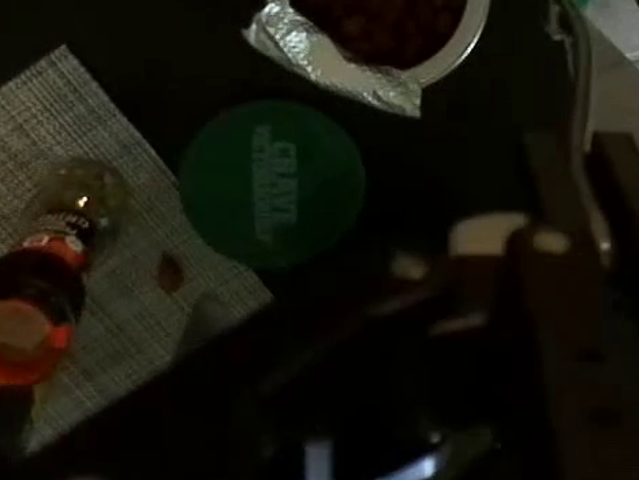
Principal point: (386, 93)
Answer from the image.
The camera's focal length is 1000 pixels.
[request] Taking the camera as the origin, where is the green round lid? Express it as x, y, z in inches along x forward, y left, z up.
[reply] (18.5, 2.2, -1.7)
